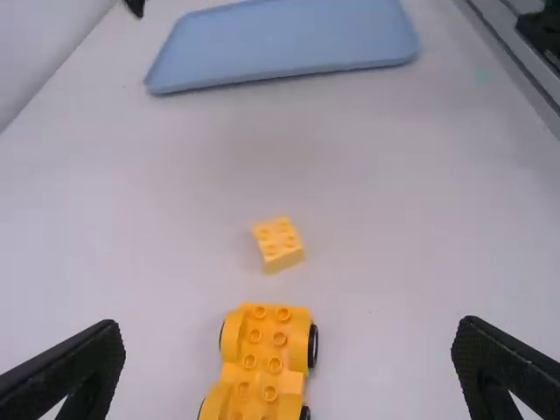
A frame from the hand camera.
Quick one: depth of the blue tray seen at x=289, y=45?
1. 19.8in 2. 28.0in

1. 19.8in

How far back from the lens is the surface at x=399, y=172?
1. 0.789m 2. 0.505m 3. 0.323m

3. 0.323m

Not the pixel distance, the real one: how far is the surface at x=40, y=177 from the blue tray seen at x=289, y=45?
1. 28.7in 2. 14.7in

2. 14.7in

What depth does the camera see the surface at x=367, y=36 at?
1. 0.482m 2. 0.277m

1. 0.482m

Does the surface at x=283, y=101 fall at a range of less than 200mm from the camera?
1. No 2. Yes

1. No

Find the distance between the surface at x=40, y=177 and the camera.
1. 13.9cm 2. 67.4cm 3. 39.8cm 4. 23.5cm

3. 39.8cm

